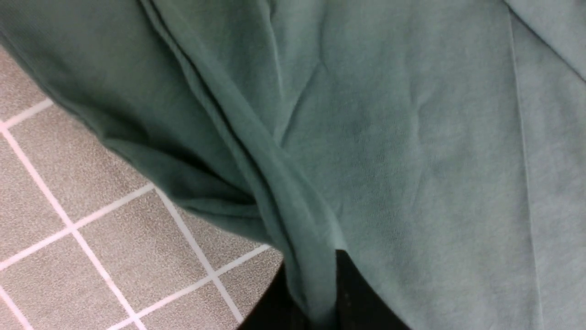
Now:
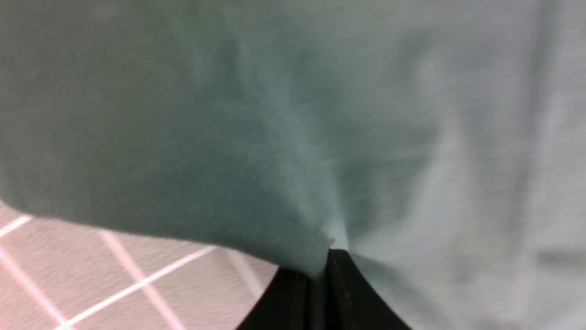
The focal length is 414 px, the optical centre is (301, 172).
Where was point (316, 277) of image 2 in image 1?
on the gripper
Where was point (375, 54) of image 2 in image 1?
[395, 207]
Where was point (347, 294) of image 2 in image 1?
on the gripper
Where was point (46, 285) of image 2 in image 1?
out of view
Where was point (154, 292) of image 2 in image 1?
out of view
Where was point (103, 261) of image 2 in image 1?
out of view
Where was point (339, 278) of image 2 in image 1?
on the gripper
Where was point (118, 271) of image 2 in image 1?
out of view
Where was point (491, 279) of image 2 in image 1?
out of view
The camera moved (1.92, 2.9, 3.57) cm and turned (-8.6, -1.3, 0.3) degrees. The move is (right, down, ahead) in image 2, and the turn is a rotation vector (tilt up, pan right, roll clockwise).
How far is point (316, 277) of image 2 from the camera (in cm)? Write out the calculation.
Same point in image 1: it moves with the camera, so can't triangulate
Estimated depth ~ 10.2 cm
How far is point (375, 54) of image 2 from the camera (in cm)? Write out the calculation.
Same point in image 1: (395, 207)
Lens distortion: small
With the camera's turn undone = (395, 207) rotated by (8.6, 1.3, -0.3) degrees = (405, 144)
Shift in y = 144 - 54 = 90 px
Pixels from centre = 144 - 172 = -28 px
Depth = (focal length * move down - pixels from centre * move ahead) / shift = (414 * 2.9 - (-28) * 3.57) / 90 = (1200.6 - (-99.96)) / 90 = 1300.56 / 90 = 14.5 cm
